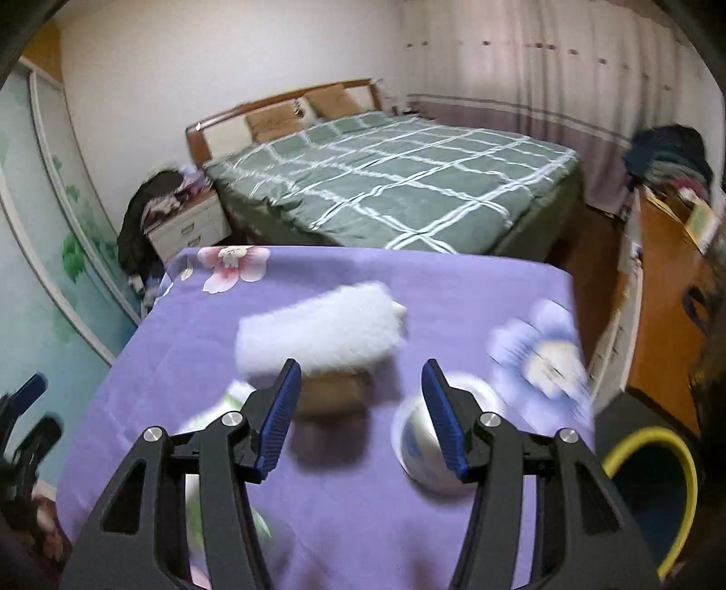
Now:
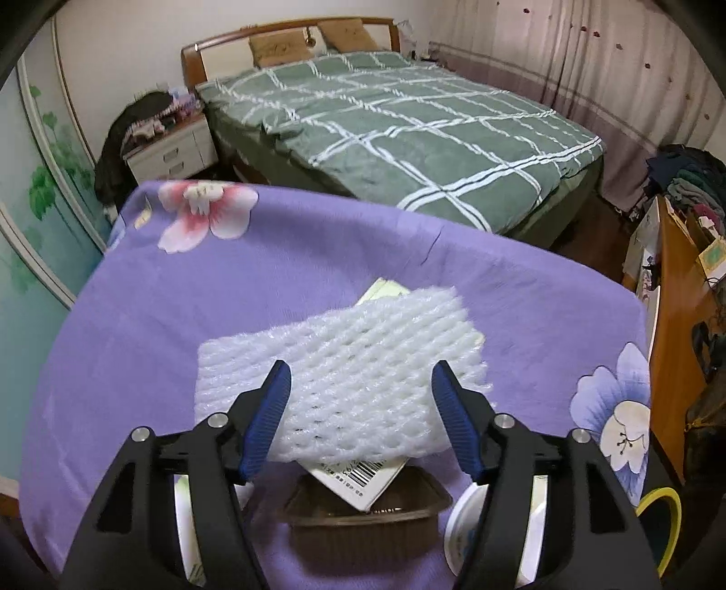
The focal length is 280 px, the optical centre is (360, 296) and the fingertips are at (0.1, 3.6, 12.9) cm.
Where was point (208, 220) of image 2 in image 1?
[238, 271]
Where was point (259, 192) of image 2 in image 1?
[271, 249]
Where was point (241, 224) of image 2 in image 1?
[260, 271]
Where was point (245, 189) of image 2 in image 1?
[261, 248]
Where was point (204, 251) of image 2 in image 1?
[237, 290]
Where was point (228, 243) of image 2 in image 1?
[253, 283]
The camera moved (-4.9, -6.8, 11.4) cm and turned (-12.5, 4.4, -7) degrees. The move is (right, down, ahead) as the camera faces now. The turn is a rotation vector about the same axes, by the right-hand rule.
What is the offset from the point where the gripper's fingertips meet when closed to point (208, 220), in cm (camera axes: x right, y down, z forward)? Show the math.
In image 1: (238, 271)
Lens distortion: too large to triangulate
Depth by eye ≈ 25.1 cm
Right of the camera ≈ -15.7 cm
Down from the camera ≈ -7.9 cm
Offset = (right, down, depth) - fingertips = (-15.7, -7.9, 25.1) - (0.1, 3.6, 12.9) = (-15.8, -11.5, 12.2) cm
Between the fingers? no
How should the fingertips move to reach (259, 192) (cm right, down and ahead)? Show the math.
In image 1: (271, 249)
Lens distortion: too large to triangulate
Depth by eye ≈ 24.1 cm
Right of the camera ≈ -9.6 cm
Down from the camera ≈ -10.0 cm
Offset = (right, down, depth) - fingertips = (-9.6, -10.0, 24.1) - (0.1, 3.6, 12.9) = (-9.7, -13.6, 11.2) cm
Between the fingers? no
